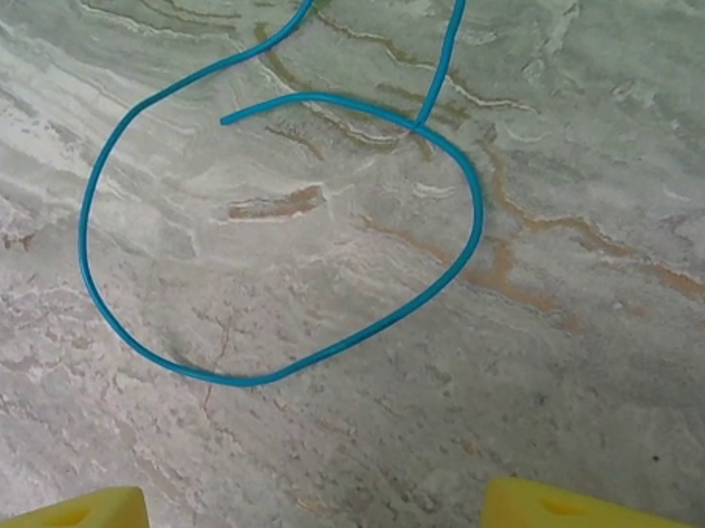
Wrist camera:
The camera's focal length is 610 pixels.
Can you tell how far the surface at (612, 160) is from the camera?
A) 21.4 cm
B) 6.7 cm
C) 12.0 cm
C
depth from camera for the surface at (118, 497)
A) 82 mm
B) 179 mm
A
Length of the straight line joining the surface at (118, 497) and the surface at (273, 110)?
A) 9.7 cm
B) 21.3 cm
A
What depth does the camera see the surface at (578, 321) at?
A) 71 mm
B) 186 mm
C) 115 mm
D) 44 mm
C
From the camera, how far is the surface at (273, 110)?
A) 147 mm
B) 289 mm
A
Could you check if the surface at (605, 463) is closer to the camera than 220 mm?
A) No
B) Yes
B
